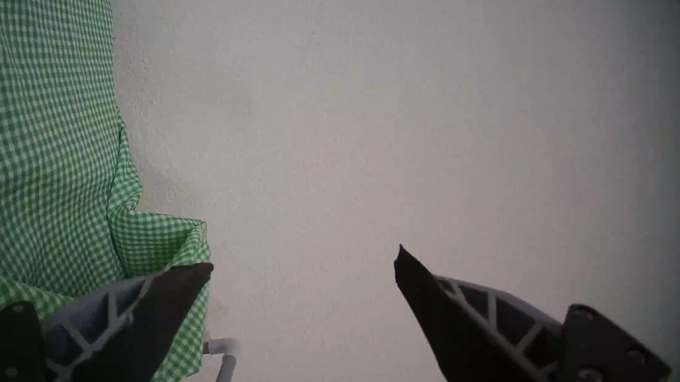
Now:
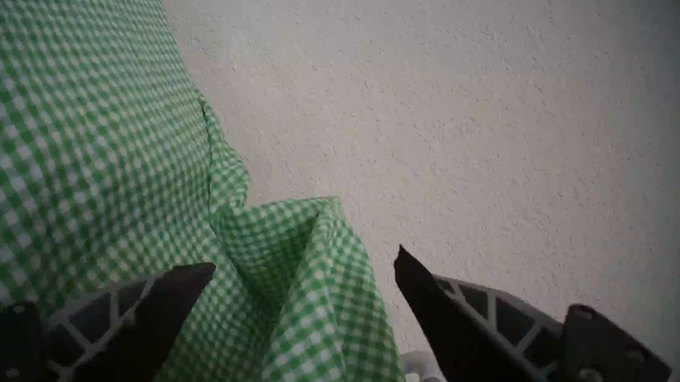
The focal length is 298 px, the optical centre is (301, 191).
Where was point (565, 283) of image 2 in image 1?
[349, 316]
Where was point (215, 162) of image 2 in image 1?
[119, 174]
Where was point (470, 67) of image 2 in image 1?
[313, 157]
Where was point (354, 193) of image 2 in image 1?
[216, 219]
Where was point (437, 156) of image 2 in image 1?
[277, 208]
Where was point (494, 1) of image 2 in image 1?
[343, 118]
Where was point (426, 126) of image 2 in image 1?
[275, 187]
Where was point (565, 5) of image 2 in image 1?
[397, 131]
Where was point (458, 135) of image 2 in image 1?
[294, 198]
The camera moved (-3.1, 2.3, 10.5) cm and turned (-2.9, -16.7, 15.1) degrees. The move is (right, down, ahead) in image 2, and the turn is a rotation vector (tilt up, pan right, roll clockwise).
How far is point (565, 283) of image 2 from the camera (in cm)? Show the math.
In image 1: (349, 316)
Lens distortion: too large to triangulate
Depth by eye ≈ 21.6 cm
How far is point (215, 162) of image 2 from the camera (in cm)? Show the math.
In image 1: (119, 174)
Lens distortion: too large to triangulate
Depth by eye ≈ 18.0 cm
